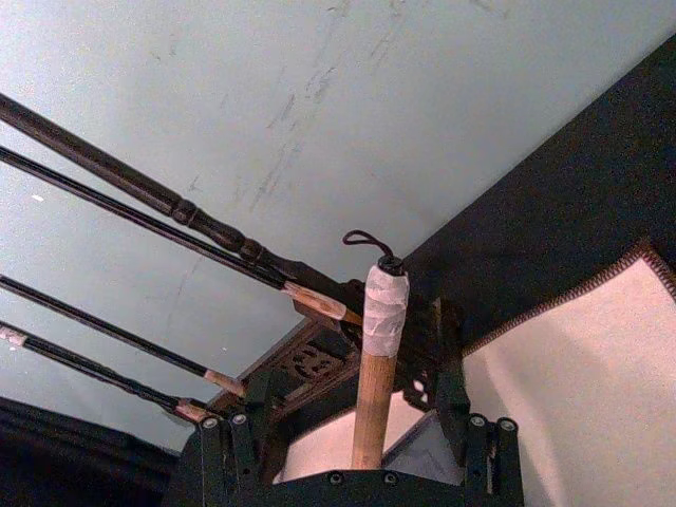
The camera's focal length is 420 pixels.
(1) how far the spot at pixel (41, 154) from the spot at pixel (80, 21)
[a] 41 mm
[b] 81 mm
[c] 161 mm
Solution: [c] 161 mm
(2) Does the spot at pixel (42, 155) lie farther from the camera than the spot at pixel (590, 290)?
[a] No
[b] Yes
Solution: [b] Yes
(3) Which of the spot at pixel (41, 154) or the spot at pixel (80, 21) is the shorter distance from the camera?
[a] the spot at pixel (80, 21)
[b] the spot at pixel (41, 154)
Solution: [a] the spot at pixel (80, 21)
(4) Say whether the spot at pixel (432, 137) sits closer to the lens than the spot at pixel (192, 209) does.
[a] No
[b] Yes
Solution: [a] No
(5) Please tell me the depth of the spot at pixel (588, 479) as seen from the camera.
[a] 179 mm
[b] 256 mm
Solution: [a] 179 mm
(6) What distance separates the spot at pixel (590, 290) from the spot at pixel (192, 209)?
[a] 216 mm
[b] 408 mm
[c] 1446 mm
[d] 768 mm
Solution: [a] 216 mm
